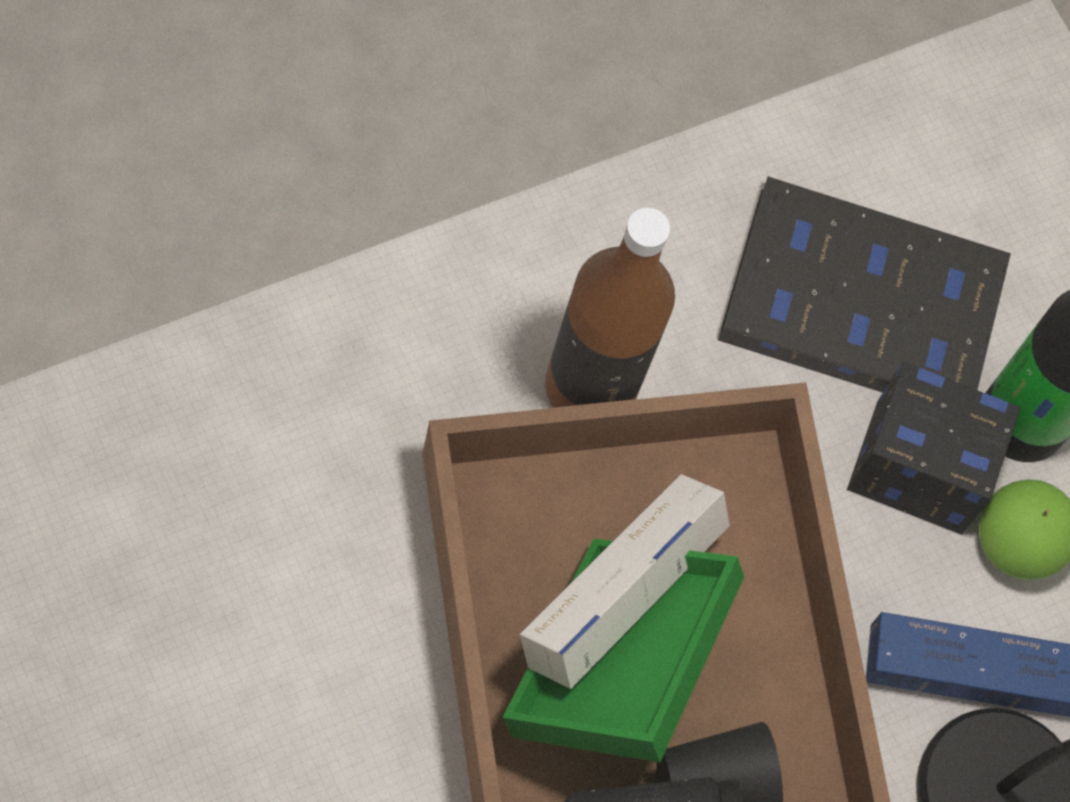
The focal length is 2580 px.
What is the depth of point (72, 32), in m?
2.911
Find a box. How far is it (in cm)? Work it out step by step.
Location: (934, 448)
Opposite edges: (869, 423), (999, 474)
Apparent size = sqrt((999 - 869)^2 + (474 - 423)^2) = 140 px
Actual size ≈ 11.0 cm
Distance from the camera = focal length * actual size / apparent size = 2580 * 11.0 / 140 = 202.7 cm
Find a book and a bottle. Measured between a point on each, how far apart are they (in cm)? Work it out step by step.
Book: pixel (861, 291), depth ≈ 211.9 cm
Bottle: pixel (613, 318), depth ≈ 189.1 cm
Gap in the image plane ≈ 21.3 cm
Depth gap = 211.9 - 189.1 = 22.8 cm
Distance = sqrt(gap in the image plane^2 + depth gap^2) = sqrt(21.3^2 + 22.8^2) = 31.2 cm
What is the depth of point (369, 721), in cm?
196.8
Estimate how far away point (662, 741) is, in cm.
186.7
